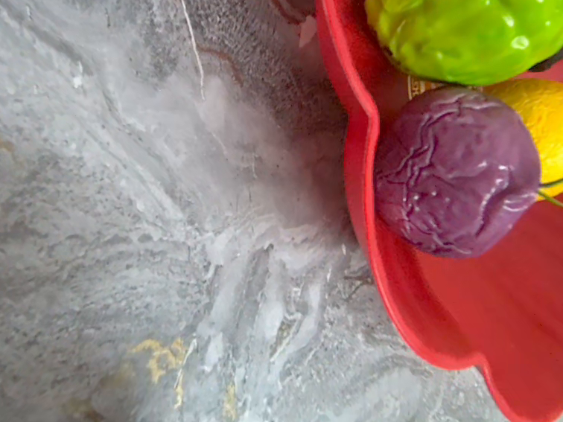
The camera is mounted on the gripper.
Operator: For the purple fruit at (456,162), is its width over 20mm? (yes/no)
Robot: Yes.
Operator: Given the bowl and the purple fruit at (456,162), return the one farther from the camera. Answer in a sentence.
Robot: Of the bowl and the purple fruit at (456,162), the camera is farther from the bowl.
Operator: Estimate the real-world distance between the bowl at (495,314) and the purple fruit at (456,162). Report lengths in millimetres. Answer in a sentence.
Robot: The Euclidean distance from the bowl at (495,314) to the purple fruit at (456,162) measures 85mm.
